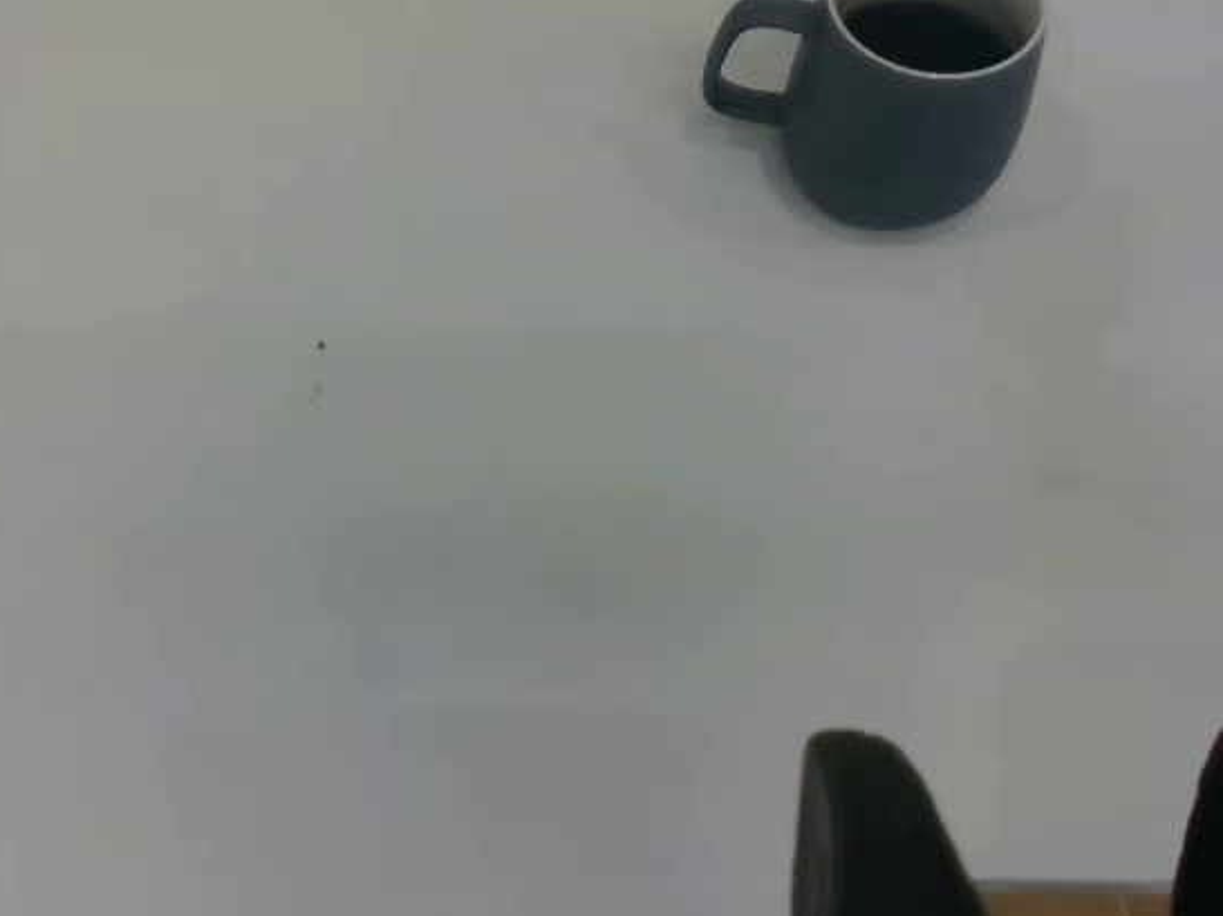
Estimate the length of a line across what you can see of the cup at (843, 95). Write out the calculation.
True size ≈ 12.9 cm
Endpoints: (706, 95), (1029, 95)
Apparent size = 1029 - 706 = 323 px
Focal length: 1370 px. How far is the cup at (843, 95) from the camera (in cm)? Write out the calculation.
Depth = focal length × true size / apparent size = 1370 × 12.9 / 323 = 54.7 cm
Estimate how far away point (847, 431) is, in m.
0.523
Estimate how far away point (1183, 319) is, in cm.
54.0
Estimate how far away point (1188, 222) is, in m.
0.559
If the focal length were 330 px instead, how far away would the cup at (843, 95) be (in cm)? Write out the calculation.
Depth = focal length × true size / apparent size = 330 × 12.9 / 323 = 13.2 cm
